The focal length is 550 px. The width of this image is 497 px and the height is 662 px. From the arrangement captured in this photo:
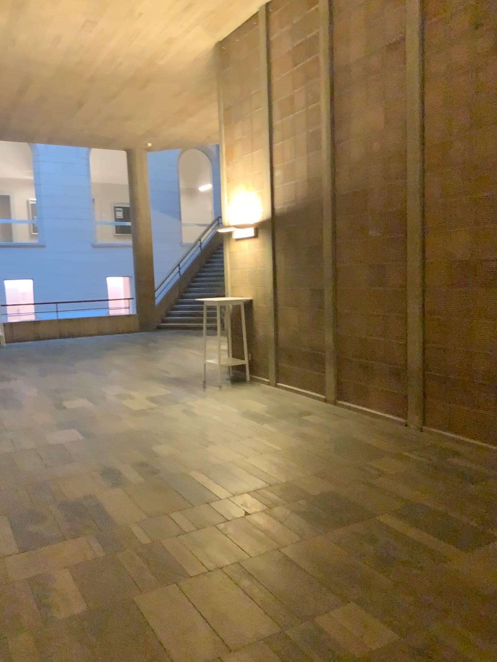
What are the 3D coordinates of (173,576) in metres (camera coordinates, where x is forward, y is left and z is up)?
(2.78, 0.37, -1.28)

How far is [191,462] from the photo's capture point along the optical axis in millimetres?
4398

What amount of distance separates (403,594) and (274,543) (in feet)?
2.57

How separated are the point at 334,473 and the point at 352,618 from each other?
172 centimetres

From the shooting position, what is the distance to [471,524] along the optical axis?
325 centimetres

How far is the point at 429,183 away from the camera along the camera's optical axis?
15.9 ft

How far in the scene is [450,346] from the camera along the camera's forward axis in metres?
4.74

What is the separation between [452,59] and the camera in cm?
453

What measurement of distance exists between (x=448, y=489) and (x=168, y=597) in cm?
211

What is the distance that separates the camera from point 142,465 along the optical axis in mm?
4355

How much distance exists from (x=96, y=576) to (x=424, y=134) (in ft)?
14.1

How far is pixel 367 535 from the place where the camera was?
315 centimetres

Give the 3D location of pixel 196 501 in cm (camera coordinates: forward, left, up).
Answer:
(368, 34, -119)

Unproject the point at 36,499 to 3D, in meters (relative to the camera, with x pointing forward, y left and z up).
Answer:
(3.78, 1.45, -1.20)

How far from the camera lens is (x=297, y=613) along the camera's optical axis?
2.46 metres

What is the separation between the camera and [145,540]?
316 centimetres
